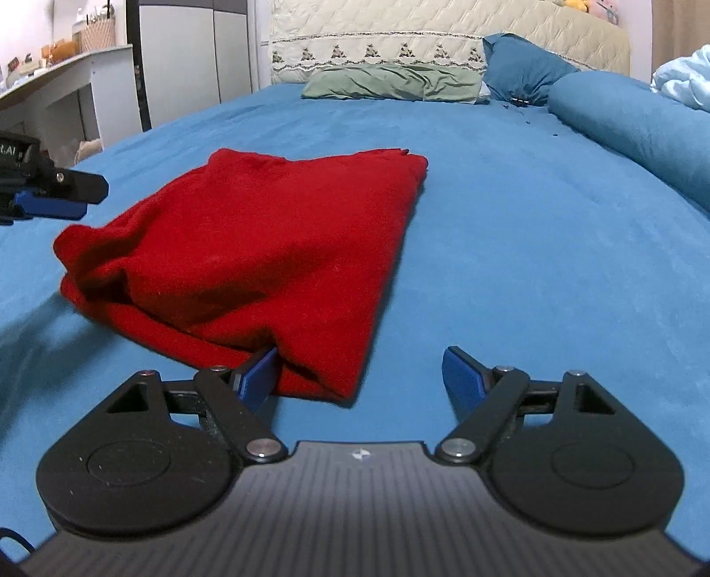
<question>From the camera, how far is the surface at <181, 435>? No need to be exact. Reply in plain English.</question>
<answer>6 centimeters from the camera.</answer>
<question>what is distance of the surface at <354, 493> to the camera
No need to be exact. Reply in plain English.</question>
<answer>5 centimeters, roughly.</answer>
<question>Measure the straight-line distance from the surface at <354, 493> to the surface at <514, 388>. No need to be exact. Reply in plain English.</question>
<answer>It comes to 6 centimeters.</answer>
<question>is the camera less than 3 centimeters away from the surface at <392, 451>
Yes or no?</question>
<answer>no</answer>
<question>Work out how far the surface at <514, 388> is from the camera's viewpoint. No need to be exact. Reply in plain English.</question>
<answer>Close to 8 centimeters.</answer>
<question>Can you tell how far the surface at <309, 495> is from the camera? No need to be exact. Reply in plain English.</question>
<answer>I'd say 5 centimeters.</answer>
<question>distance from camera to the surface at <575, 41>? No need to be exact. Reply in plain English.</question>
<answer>Looks like 99 centimeters.</answer>
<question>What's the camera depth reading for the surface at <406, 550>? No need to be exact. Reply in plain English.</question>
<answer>The depth is 4 centimeters.</answer>
